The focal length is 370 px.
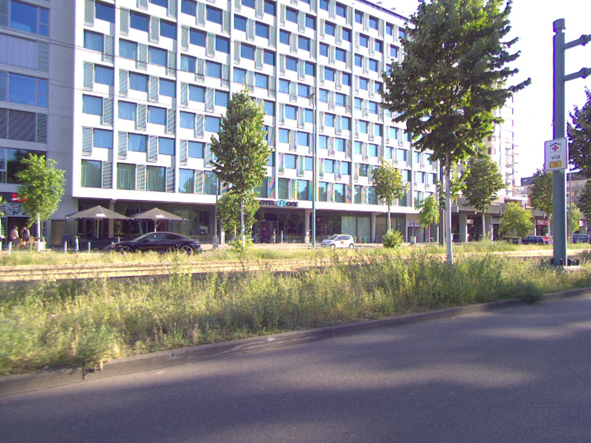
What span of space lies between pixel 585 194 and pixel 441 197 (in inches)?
1629

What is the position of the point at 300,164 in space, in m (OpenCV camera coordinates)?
(0.52, -6.61, 45.32)

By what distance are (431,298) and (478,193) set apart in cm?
2463

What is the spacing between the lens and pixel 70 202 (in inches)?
1313

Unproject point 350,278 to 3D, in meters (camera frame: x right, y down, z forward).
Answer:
(1.19, 1.21, 8.28)

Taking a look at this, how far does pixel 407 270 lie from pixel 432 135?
318 centimetres

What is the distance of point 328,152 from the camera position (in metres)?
47.4

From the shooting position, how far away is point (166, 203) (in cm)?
3848

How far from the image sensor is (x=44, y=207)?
26015 millimetres

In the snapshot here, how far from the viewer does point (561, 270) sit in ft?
31.7

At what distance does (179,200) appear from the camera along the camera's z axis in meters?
38.9

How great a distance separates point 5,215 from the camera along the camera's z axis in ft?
102

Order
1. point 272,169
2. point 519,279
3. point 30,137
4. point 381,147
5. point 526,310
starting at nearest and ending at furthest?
point 526,310 → point 519,279 → point 30,137 → point 272,169 → point 381,147

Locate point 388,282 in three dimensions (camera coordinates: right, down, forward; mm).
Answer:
(1847, 1167, 7577)

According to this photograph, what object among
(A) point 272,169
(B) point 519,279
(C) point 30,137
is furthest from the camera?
(A) point 272,169

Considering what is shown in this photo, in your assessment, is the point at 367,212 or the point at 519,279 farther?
the point at 367,212

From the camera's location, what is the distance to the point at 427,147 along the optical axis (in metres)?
9.19

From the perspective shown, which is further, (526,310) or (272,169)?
(272,169)

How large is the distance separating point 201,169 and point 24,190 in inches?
665

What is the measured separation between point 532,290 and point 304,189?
38.7m

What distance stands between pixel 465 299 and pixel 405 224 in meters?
53.0

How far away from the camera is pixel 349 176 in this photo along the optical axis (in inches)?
1945

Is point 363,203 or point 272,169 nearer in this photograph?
point 272,169
